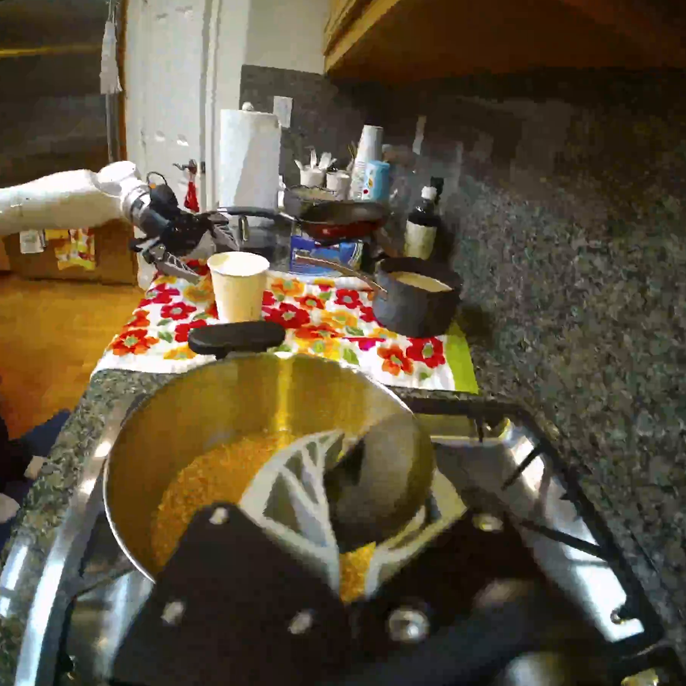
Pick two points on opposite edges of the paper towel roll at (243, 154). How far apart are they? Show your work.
Physical size ≈ 14.8 cm
Edges: (219, 154), (279, 156)
Apparent size = √((279 − 219)² + (156 − 154)²) = 60 px
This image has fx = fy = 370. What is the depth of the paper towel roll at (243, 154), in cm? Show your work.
Distance = focal length × physical size / apparent size = 370 × 14.8 / 60 = 91.3 cm
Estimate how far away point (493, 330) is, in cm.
67.3
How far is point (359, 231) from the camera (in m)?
0.748
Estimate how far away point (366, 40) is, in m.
0.626
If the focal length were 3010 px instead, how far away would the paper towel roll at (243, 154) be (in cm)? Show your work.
Distance = focal length × physical size / apparent size = 3010 × 14.8 / 60 = 742.5 cm
